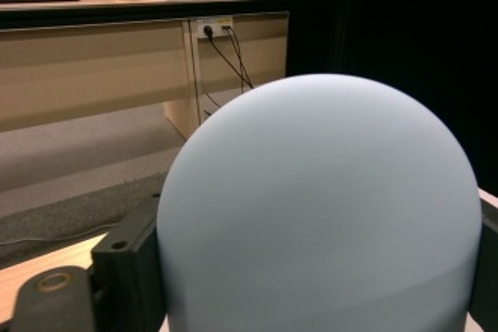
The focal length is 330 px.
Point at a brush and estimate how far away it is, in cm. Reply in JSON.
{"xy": [320, 187], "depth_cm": 6.8}
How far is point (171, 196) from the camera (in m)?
0.076
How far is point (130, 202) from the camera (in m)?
1.493
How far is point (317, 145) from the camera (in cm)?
7.0
